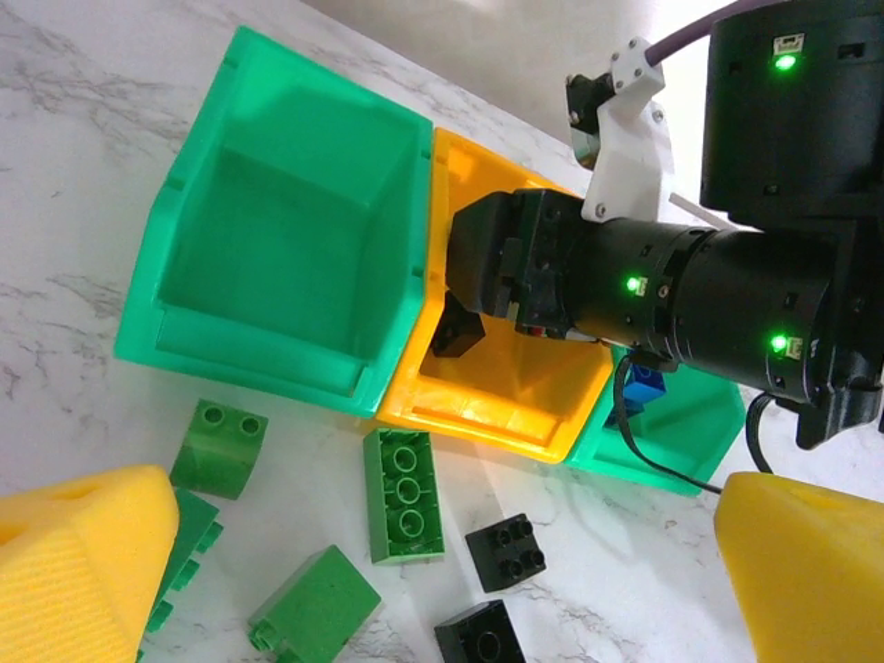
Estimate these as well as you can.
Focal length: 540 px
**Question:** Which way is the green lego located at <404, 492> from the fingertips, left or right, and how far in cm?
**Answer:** left: 2.2 cm

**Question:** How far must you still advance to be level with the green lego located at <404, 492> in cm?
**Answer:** 13.3 cm

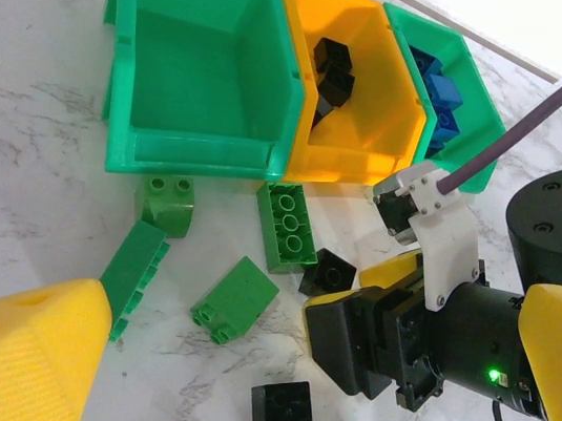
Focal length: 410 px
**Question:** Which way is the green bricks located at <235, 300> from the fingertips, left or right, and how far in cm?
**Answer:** left: 4.7 cm

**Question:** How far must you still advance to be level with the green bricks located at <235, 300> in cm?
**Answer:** 10.6 cm

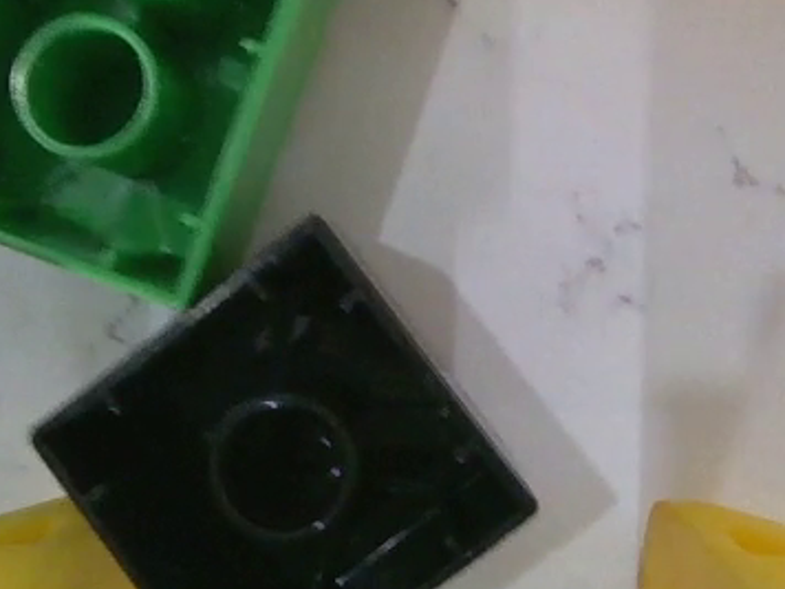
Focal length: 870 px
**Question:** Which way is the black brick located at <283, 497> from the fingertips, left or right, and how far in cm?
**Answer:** left: 1.0 cm

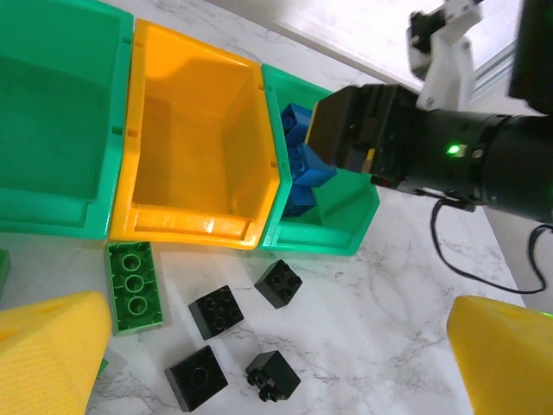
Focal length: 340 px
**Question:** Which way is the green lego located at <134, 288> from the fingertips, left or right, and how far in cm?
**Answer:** left: 10.7 cm

